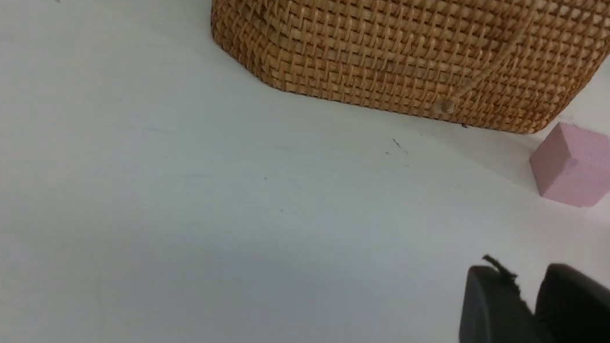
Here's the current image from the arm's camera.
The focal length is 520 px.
Question: Work out how far the tan wicker basket at (408, 31) is from the camera's viewpoint.
Answer: Roughly 0.296 m from the viewpoint.

Question: Which is closer: the point at (534, 146), the point at (385, 191)?
Answer: Looks like the point at (385, 191).

Question: how far between the point at (549, 190) and the tan wicker basket at (408, 31)
Answer: ~0.132 m

Question: Does the point at (207, 243) lie farther from the camera than the point at (549, 190)?
Answer: no

Question: Say the depth of the point at (479, 78).
Answer: The camera is 0.319 m from the point at (479, 78).

